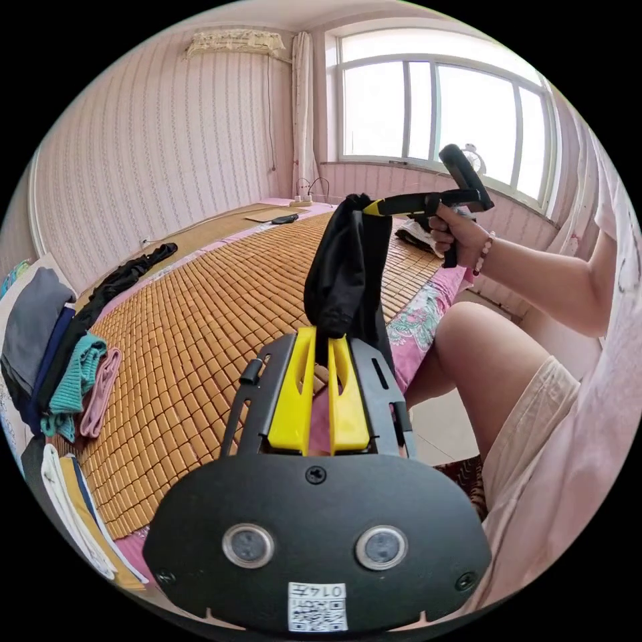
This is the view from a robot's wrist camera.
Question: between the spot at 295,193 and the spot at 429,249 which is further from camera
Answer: the spot at 295,193

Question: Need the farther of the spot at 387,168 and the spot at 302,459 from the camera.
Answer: the spot at 387,168

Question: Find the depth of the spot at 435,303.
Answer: 479 mm

